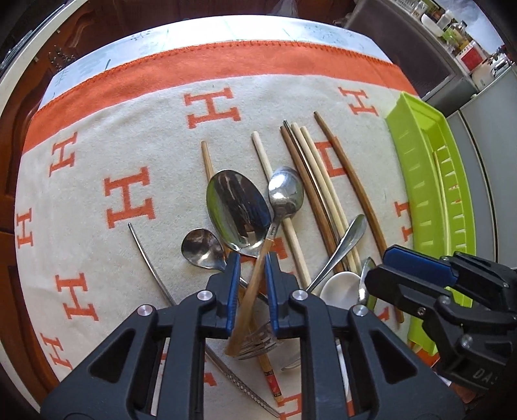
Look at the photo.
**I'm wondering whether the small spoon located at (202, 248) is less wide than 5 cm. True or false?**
True.

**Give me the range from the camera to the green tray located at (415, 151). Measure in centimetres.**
The estimated depth of the green tray located at (415, 151) from the camera is 15.3 cm.

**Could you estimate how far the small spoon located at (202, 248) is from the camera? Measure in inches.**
In this image, the depth of the small spoon located at (202, 248) is roughly 5.2 in.

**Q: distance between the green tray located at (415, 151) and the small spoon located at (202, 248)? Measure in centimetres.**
Measured point to point, the green tray located at (415, 151) and the small spoon located at (202, 248) are 22.6 cm apart.

